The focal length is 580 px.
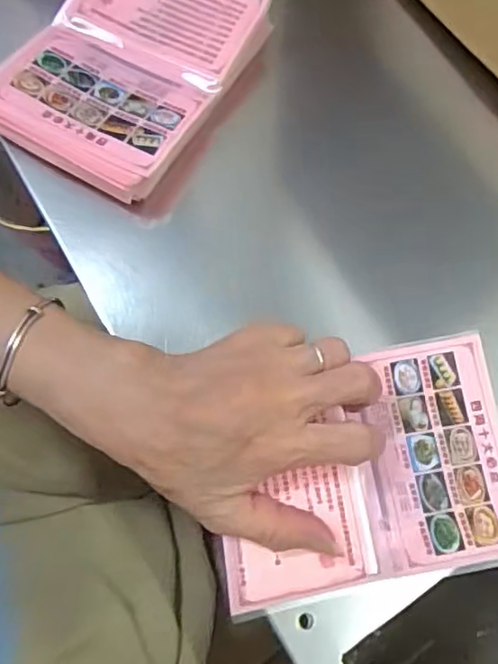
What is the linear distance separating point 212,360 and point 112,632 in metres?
0.267

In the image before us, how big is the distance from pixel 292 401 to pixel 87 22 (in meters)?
0.293

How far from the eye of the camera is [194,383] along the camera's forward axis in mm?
299

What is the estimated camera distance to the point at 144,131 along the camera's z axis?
14.03 inches

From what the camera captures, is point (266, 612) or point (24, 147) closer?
point (266, 612)

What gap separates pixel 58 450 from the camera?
49.4 centimetres

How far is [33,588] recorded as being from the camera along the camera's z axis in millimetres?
435

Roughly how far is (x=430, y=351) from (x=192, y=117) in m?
0.209

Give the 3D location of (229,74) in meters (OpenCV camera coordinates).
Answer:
(-0.013, -0.173, 0.377)

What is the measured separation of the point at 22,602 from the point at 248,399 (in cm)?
25.1

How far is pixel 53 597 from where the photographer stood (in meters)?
0.441

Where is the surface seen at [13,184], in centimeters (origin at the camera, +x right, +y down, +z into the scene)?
(-38.0, -24.1, 95.2)

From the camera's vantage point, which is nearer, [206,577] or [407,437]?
[407,437]

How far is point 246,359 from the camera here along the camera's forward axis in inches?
11.87

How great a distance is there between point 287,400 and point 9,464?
285mm

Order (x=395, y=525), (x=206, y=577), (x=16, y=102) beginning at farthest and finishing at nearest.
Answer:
(x=206, y=577)
(x=16, y=102)
(x=395, y=525)

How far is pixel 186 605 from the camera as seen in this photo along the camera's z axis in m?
0.498

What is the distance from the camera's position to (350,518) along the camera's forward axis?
309mm

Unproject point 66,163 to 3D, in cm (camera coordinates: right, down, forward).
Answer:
(-11.2, -10.4, 35.8)

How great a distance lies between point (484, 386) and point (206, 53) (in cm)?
27.7

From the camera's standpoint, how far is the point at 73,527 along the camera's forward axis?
18.74 inches

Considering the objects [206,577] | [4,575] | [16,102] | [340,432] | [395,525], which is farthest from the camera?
[206,577]

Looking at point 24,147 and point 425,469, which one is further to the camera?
point 24,147
